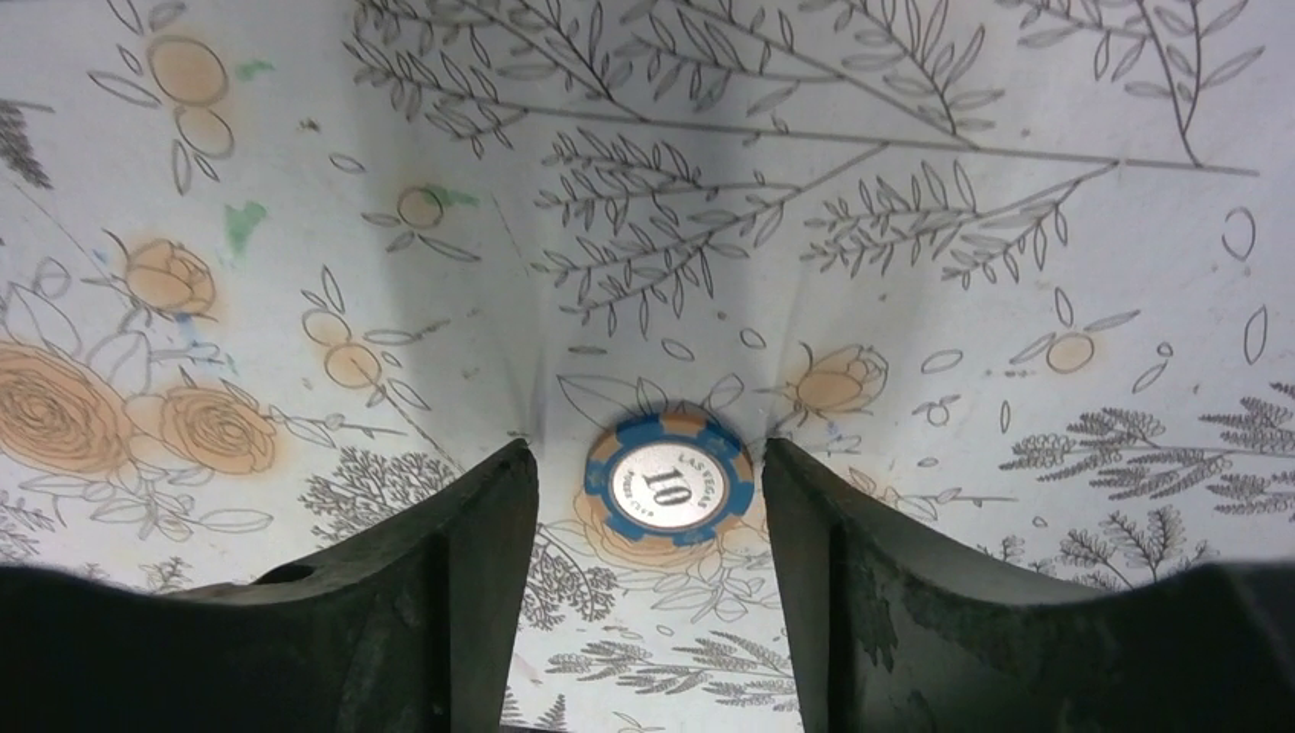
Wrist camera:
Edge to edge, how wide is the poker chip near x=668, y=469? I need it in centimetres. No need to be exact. 4 cm
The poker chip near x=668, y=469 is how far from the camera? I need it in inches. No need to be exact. 6 in
